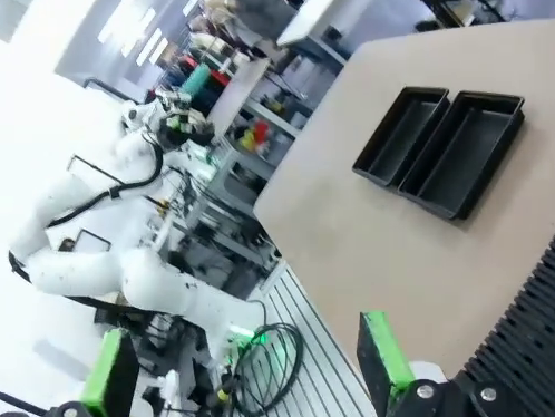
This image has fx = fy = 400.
**Question:** depth from camera for the spot at pixel (51, 159)
Give it in cm.
**Answer:** Estimated at 371.5 cm.

**Question:** Along the viewing direction, how far away is the spot at pixel (552, 108) in cm?
**Answer:** About 41.8 cm from the camera.

**Question:** please estimate depth for the spot at pixel (174, 36)
Give it in cm.
**Answer:** The camera is 681.2 cm from the spot at pixel (174, 36).

**Question:** Which is the more faraway one, the spot at pixel (205, 292) or the spot at pixel (525, 1)?
**Answer:** I think the spot at pixel (525, 1).

